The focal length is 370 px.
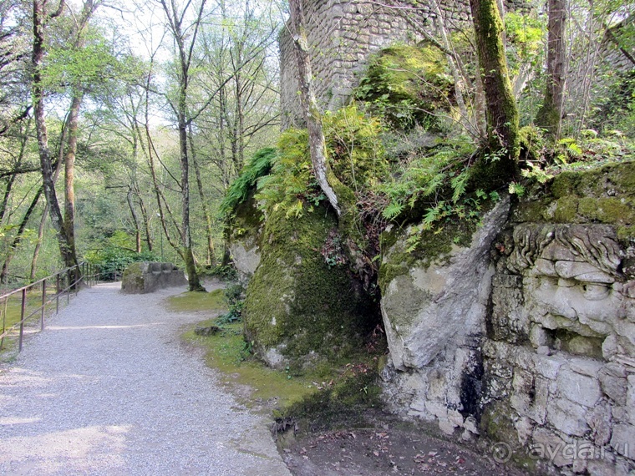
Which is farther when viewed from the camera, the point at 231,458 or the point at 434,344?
the point at 434,344

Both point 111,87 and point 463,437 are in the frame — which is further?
point 111,87

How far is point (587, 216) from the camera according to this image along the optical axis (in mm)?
3350

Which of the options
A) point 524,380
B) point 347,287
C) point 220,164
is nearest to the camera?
point 524,380

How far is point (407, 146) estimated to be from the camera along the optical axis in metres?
6.45

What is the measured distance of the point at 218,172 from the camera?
18.9 metres

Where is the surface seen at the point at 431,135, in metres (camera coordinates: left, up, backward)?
(-2.17, 1.95, -6.99)

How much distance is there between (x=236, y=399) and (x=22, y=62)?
42.0 ft

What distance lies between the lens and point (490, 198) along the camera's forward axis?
161 inches

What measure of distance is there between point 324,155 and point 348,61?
3449 mm

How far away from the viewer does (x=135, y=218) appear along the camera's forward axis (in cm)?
2003

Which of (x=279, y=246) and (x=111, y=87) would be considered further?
(x=111, y=87)

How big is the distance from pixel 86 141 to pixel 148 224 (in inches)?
300

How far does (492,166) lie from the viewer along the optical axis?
398 centimetres

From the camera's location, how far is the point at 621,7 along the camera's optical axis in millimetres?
5000

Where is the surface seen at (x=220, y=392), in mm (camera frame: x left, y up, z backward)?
(1315, -2112, -4996)

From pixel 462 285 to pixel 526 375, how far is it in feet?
3.63

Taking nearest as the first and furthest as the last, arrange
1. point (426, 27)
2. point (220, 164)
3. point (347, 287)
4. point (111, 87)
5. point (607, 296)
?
point (607, 296) < point (347, 287) < point (426, 27) < point (111, 87) < point (220, 164)

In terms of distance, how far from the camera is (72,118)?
12.8m

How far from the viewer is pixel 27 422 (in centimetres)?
401

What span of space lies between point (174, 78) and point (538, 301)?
15728mm

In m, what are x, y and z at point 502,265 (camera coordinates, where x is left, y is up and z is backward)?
(-2.11, -0.32, -4.18)

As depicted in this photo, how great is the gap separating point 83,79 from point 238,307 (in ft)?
28.0
